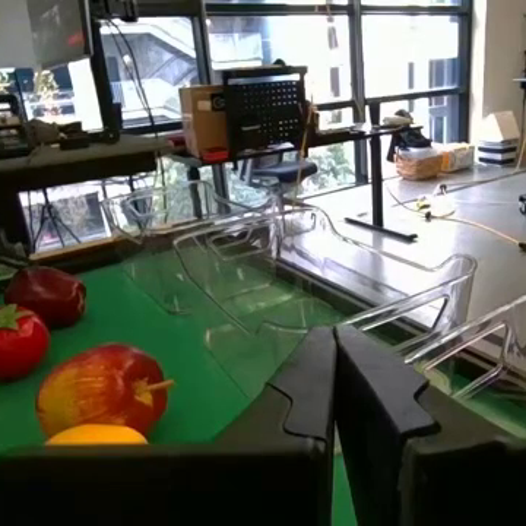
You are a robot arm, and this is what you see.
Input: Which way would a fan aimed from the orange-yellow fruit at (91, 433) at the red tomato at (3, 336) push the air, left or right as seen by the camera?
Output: Left
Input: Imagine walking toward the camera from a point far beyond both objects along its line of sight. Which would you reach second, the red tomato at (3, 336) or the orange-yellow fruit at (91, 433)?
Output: The orange-yellow fruit
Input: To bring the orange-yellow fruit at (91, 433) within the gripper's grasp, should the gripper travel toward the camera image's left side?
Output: Yes
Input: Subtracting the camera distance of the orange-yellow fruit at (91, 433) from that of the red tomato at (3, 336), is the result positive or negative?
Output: Positive
